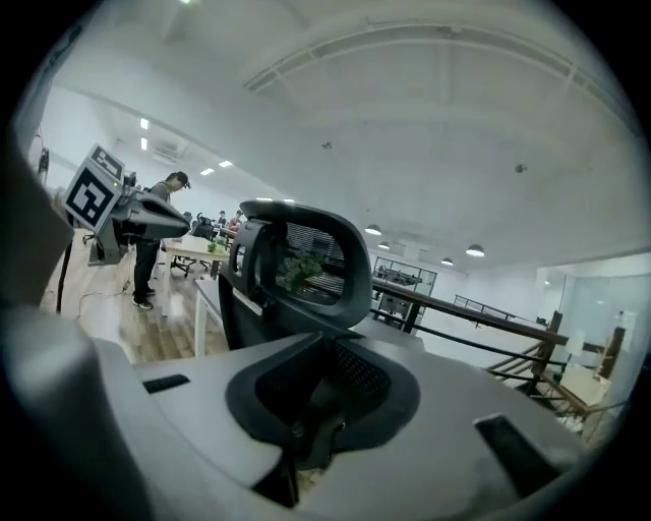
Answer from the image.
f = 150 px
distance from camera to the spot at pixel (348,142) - 2.493 metres
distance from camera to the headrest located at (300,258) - 0.235 metres
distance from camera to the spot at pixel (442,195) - 2.775 metres
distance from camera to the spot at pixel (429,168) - 2.349 metres
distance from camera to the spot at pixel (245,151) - 2.208 metres
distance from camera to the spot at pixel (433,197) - 2.974 metres
